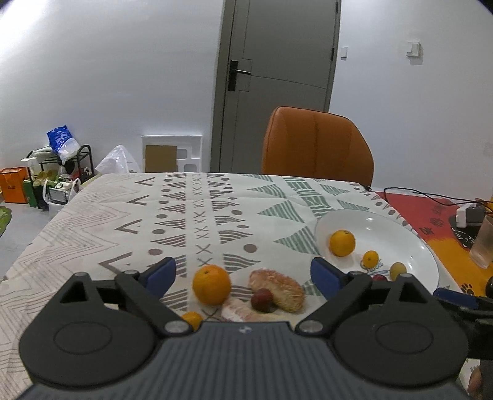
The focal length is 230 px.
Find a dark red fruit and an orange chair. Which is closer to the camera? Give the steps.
Dark red fruit: pixel (262, 301), depth: about 21.7 cm
Orange chair: pixel (317, 145), depth: about 80.9 cm
Comparison: 21.7 < 80.9
Closer: dark red fruit
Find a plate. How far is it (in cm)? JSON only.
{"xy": [385, 228], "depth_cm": 33.9}
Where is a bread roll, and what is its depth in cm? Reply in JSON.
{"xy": [277, 289], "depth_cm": 23.7}
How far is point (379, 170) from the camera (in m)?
1.13
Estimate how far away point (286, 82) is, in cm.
150.1
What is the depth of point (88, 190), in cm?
40.6
